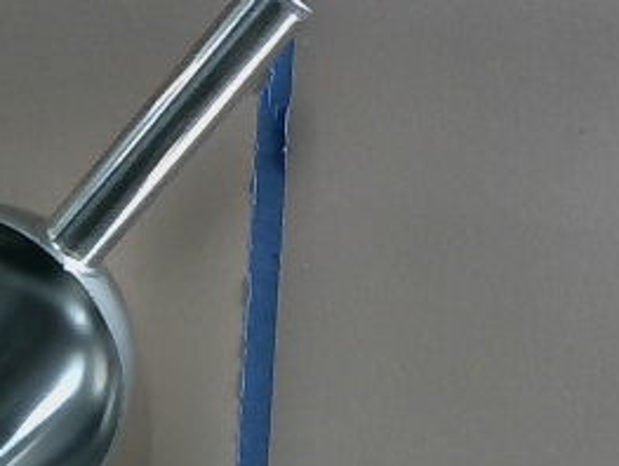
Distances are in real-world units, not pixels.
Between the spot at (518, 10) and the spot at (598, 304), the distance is 95 mm.
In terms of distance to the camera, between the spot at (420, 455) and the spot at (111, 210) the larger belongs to the spot at (420, 455).
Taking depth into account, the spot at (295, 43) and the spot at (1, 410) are 142 mm apart.
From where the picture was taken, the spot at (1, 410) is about 318 mm away.
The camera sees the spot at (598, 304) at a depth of 343 mm.
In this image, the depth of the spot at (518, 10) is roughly 336 mm.
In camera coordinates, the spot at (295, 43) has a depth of 339 mm.
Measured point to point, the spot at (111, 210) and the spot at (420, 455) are 128 mm apart.
